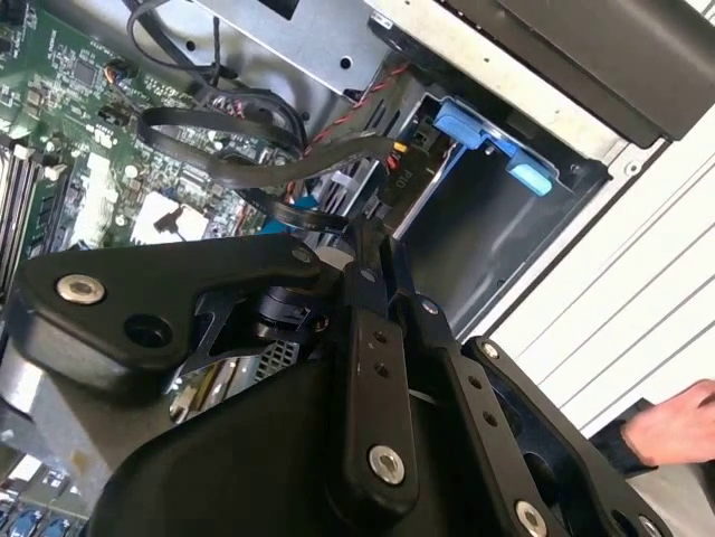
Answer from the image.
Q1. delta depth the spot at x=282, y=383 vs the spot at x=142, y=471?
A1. 1.0 inches

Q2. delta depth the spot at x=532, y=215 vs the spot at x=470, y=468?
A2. 4.3 inches

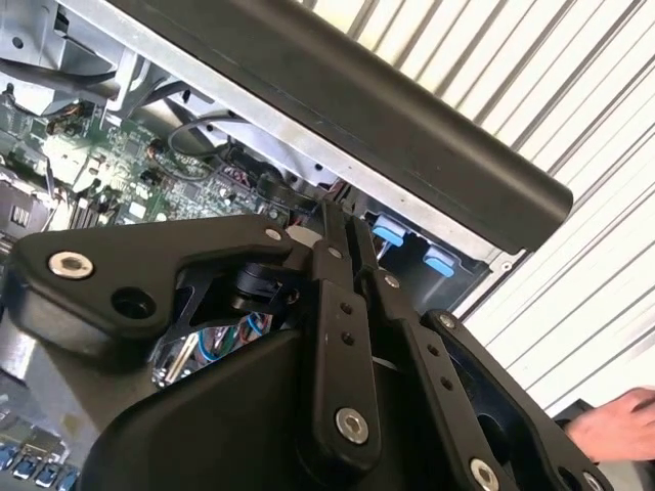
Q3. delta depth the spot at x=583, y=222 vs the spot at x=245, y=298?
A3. 9.3 inches

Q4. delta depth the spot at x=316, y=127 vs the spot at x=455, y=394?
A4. 3.5 inches

